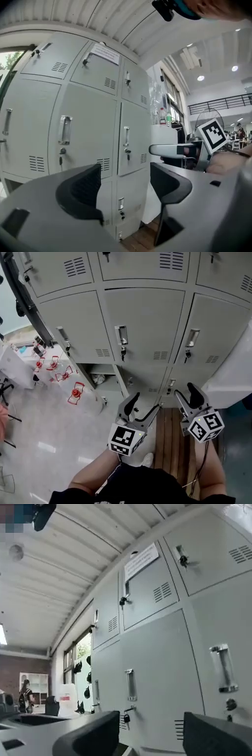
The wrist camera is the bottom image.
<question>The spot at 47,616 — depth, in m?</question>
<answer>2.792 metres</answer>
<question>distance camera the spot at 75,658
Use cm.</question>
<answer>326.0 centimetres</answer>
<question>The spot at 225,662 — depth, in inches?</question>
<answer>7.9 inches</answer>
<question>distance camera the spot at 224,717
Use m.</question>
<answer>0.155 metres</answer>
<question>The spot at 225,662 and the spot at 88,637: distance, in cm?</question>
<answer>286.7 centimetres</answer>
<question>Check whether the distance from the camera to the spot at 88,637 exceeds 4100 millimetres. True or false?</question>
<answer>False</answer>
